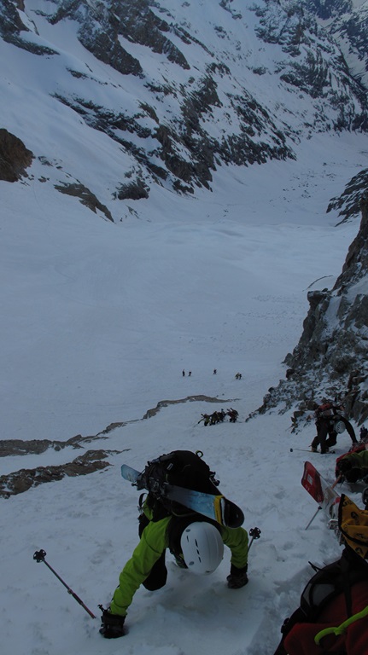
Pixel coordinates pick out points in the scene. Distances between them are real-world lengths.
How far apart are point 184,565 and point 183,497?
0.75 metres

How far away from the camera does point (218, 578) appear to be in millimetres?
3441

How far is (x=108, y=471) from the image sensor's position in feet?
31.0

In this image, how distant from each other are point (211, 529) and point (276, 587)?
0.88 meters

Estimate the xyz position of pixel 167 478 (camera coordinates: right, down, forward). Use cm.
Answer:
(-11, 107, 296)

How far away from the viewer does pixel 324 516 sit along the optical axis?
4.17 m

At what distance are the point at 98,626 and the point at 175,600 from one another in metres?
0.64

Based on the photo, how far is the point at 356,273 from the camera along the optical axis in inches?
572

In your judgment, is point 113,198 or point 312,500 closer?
point 312,500

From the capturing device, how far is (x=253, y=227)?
6309 centimetres

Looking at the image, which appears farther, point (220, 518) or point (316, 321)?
point (316, 321)

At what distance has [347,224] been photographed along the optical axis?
69.6 meters

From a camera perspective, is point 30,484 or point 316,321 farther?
point 316,321

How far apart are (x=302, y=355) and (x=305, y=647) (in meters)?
15.2

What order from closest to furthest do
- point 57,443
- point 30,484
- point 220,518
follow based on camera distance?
point 220,518 → point 30,484 → point 57,443

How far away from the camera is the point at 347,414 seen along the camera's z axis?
849cm

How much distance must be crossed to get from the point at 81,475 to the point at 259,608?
725cm

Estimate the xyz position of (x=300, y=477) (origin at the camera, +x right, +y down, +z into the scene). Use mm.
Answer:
(1622, 2093, 5828)

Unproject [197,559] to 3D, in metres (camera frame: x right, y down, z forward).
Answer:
(0.09, 1.55, 2.78)

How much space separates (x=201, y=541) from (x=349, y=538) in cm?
104

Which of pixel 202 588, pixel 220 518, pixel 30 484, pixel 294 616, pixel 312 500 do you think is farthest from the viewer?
pixel 30 484

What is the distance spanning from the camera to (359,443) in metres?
5.37

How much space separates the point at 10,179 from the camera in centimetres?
5012
